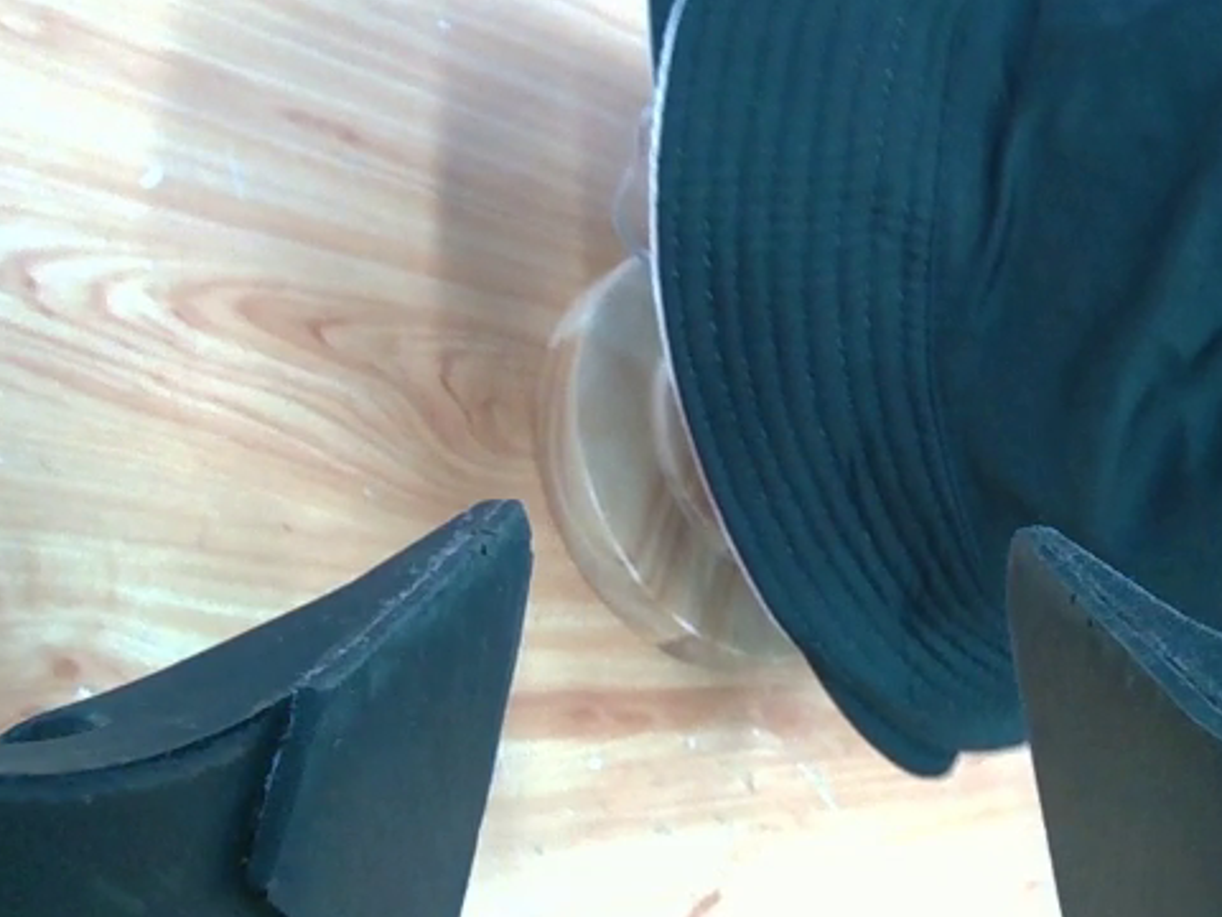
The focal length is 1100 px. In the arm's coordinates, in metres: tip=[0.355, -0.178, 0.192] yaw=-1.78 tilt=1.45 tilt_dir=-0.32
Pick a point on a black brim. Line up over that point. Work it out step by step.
Black brim: pixel (810, 161)
Spot straight below the gripper: (254, 755)
Error right in the image ≈ 0.028 m
Error up in the image ≈ 0.101 m
Image right, in the arm's axes = (cos(yaw), sin(yaw)) = (cos(-1.78), sin(-1.78)) = (-0.208, -0.978)
Image up, in the arm's axes = (-sin(yaw), cos(yaw)) = (0.978, -0.208)
Move = error right × image right + error up × image up = 0.028 × (-0.208, -0.978) + 0.101 × (0.978, -0.208) = (0.093, -0.048) m
New position = tip + move = (0.355, -0.178) + (0.093, -0.048) = (0.448, -0.226) m
Distance to move = √(0.093² + (-0.048)²) = 0.105 m
Lined up before moving (within 0.02 m)? 0.105 ≥ 0.02, so no
